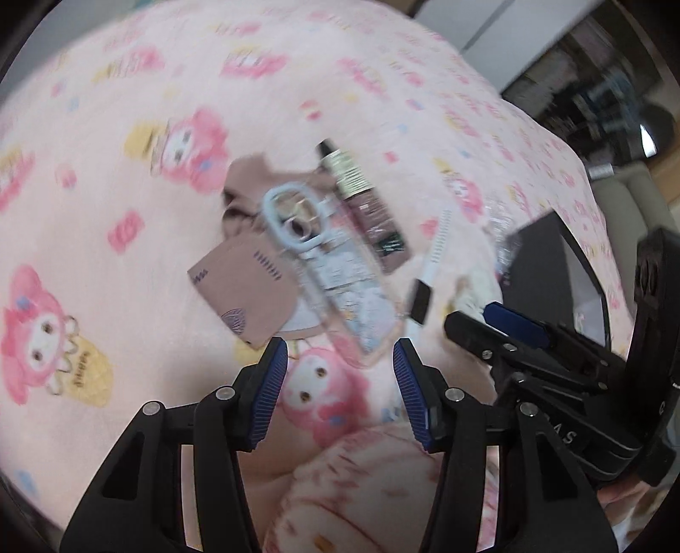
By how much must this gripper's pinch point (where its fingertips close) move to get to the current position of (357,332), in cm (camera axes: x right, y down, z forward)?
(1.5, 0.5, 6.1)

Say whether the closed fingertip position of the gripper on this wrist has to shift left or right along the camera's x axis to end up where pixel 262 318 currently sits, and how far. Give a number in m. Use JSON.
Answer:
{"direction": "left", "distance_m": 0.048}

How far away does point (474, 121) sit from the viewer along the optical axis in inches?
17.68

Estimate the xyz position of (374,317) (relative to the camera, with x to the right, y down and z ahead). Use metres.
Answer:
(0.028, 0.030, 0.203)

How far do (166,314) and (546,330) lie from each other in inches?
9.88

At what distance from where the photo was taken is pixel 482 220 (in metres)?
0.32

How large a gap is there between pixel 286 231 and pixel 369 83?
0.905ft

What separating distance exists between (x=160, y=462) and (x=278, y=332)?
0.12 m

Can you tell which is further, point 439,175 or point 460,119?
point 460,119

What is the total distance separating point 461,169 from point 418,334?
272 mm

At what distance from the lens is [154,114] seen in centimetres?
16.2

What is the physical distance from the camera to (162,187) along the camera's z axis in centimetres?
15.6

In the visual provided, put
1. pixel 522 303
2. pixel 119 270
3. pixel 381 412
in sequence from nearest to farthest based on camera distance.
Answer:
pixel 119 270 < pixel 381 412 < pixel 522 303

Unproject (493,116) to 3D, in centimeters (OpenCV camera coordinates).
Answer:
(44.1, -45.9, 54.0)

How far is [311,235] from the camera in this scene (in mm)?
185

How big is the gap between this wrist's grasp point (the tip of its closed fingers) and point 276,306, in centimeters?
5.9

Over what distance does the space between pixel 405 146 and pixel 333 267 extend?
0.20 metres

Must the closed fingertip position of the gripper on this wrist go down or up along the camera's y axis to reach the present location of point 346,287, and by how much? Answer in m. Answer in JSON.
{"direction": "up", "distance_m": 0.028}

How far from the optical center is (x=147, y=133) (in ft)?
0.51

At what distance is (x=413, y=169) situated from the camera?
0.922ft

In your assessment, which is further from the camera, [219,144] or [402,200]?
[402,200]

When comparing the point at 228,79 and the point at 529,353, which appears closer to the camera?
the point at 529,353

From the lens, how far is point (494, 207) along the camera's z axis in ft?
1.13

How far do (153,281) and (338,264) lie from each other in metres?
0.14

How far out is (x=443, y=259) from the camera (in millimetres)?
256

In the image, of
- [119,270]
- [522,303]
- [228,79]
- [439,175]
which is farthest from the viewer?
[439,175]

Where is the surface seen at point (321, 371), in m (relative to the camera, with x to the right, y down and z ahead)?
(-0.011, 0.063, 0.171)
